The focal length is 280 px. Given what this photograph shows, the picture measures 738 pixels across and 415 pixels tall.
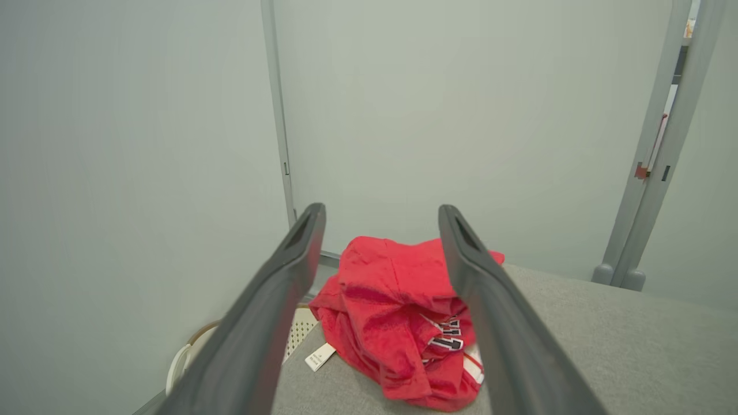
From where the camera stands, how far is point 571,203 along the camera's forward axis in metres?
0.663

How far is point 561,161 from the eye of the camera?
2.113ft

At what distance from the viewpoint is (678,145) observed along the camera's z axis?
0.548m

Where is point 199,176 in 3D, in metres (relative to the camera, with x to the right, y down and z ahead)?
(-0.329, -0.043, 0.535)

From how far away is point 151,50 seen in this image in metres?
0.421

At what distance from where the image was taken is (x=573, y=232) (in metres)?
0.678

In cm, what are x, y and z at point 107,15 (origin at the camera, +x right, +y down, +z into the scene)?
(-36.1, -25.3, 36.1)

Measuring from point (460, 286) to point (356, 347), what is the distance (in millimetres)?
254

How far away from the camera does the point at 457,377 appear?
255mm

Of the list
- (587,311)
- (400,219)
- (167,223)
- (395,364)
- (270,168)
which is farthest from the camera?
(400,219)

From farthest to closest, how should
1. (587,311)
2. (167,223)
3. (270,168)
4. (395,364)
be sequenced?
1. (270,168)
2. (167,223)
3. (587,311)
4. (395,364)

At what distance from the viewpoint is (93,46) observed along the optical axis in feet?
1.165

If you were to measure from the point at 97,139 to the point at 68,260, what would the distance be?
0.175m

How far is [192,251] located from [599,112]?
892 mm

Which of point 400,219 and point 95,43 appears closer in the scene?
point 95,43

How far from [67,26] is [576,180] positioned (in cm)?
93.5

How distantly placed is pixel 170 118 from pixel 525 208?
31.07 inches

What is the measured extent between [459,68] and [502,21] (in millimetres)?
127

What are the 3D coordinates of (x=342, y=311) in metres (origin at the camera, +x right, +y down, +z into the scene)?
(-0.033, 0.138, 0.342)

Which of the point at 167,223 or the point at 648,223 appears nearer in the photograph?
the point at 167,223

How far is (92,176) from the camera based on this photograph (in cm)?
38.2

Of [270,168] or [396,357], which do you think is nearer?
[396,357]

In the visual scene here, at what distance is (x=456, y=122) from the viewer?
71.3 cm
